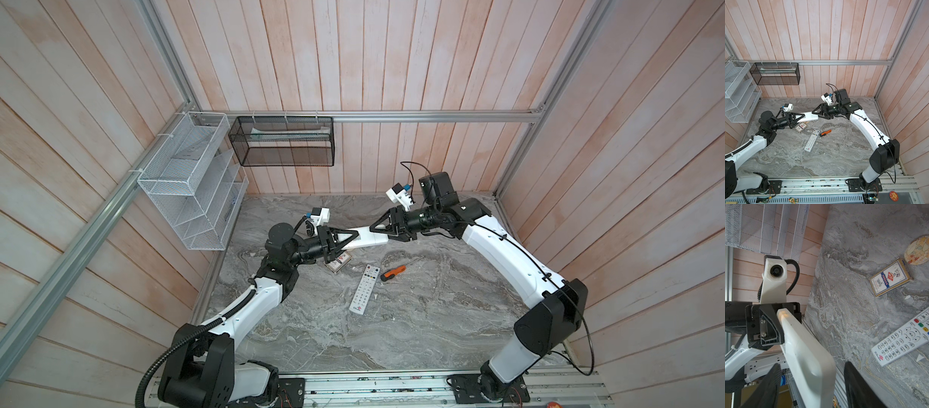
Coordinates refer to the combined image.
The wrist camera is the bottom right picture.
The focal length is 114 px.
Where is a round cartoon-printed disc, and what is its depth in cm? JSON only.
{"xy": [920, 249], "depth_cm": 26.0}
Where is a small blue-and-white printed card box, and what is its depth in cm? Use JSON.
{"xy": [890, 277], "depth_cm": 30.0}
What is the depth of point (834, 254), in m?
0.53
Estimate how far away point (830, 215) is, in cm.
56.9
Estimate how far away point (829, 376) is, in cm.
7.2
